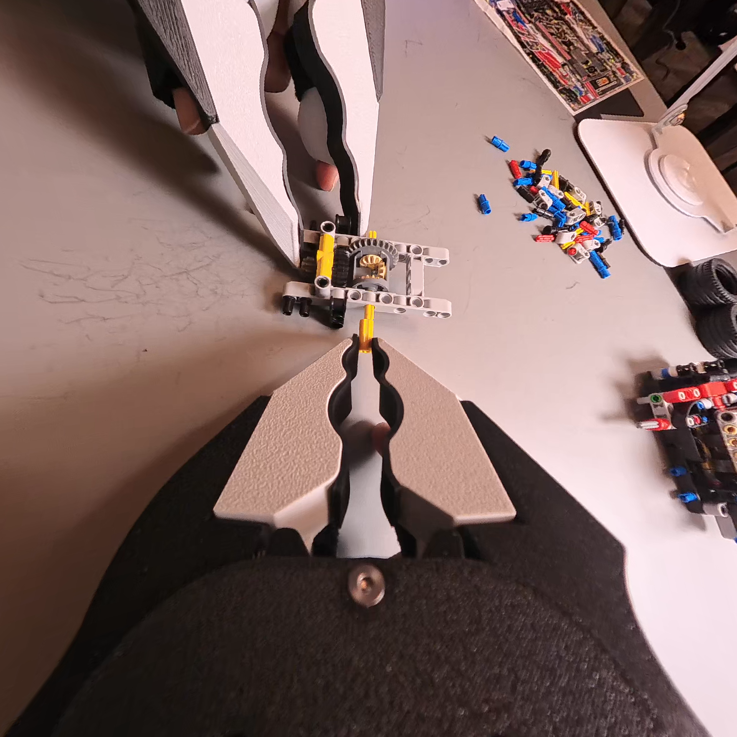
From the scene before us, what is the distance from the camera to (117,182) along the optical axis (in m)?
0.15

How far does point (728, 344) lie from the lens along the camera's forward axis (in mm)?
250

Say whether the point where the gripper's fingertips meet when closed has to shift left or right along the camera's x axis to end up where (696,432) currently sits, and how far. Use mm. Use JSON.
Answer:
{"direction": "right", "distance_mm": 215}

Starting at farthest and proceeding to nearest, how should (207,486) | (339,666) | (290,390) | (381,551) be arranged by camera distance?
(381,551), (290,390), (207,486), (339,666)

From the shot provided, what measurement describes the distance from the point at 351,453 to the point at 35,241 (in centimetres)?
16.7

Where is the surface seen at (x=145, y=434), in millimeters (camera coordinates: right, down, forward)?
(-91, 27, 126)

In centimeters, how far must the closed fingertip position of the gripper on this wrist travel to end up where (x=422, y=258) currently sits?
5.7

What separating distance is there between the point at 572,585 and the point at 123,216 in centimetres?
21.1

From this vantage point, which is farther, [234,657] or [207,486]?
[207,486]

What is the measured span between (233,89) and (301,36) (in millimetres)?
41

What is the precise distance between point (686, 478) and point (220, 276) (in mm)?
311

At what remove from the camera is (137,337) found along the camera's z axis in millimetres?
136

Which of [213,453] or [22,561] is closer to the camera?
[213,453]

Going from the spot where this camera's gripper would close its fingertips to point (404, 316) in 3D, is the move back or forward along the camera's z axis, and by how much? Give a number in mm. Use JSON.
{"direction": "forward", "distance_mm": 28}

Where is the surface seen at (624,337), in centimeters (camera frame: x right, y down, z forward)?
(19.5, -2.4, 23.5)

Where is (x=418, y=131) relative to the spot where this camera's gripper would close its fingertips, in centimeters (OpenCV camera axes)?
(3.8, -16.4, 7.9)

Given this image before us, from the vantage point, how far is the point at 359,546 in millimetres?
139

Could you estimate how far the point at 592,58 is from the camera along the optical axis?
36.0 cm

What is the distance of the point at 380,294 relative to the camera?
158 millimetres

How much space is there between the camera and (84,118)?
156 mm

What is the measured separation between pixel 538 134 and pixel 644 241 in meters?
0.14

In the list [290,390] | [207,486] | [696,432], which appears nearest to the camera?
[207,486]

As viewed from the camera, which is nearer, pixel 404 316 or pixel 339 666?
pixel 339 666

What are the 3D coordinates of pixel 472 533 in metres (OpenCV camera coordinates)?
(0.021, 0.032, 0.061)

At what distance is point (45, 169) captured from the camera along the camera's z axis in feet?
0.47

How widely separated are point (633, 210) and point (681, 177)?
0.302 feet

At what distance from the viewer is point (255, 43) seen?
113 mm
